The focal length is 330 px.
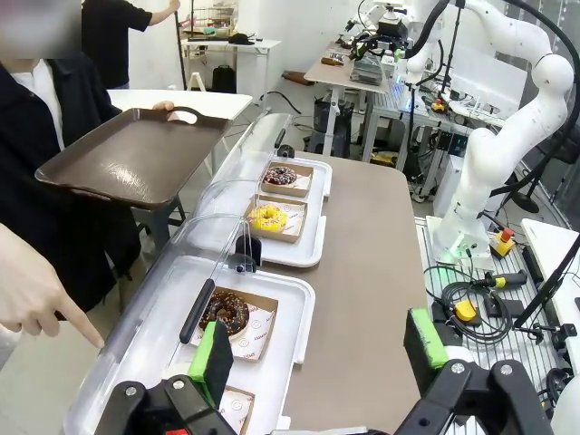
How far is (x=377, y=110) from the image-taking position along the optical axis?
2136mm

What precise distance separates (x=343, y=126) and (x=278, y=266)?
1.908 metres

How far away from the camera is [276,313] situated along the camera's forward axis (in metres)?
0.617

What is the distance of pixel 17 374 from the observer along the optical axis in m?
1.093

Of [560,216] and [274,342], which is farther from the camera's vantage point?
[560,216]

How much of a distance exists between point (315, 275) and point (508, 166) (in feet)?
2.002

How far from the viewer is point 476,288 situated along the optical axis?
91.3 cm

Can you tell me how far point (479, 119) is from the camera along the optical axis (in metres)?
1.961

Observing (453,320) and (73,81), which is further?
(453,320)

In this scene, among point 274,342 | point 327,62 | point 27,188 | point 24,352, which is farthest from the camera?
point 327,62

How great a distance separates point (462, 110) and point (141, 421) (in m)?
2.545

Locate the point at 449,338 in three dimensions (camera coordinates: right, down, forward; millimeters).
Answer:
(449, 308, 776)

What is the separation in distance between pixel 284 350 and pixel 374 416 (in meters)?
0.201

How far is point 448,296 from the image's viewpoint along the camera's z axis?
0.876 meters

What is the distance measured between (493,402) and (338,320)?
58.7 centimetres

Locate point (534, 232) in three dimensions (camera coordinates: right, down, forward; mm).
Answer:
(956, 30, 994)

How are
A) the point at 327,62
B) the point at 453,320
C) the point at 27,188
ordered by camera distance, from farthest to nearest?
the point at 327,62 → the point at 453,320 → the point at 27,188

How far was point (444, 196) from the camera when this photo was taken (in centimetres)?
223.6

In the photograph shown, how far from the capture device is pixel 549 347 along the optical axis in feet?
2.417

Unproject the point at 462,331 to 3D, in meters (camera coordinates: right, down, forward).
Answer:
(0.497, 0.295, 0.783)

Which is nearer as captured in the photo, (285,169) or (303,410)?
(303,410)

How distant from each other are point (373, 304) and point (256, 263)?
27.3 centimetres

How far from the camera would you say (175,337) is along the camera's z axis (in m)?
0.518
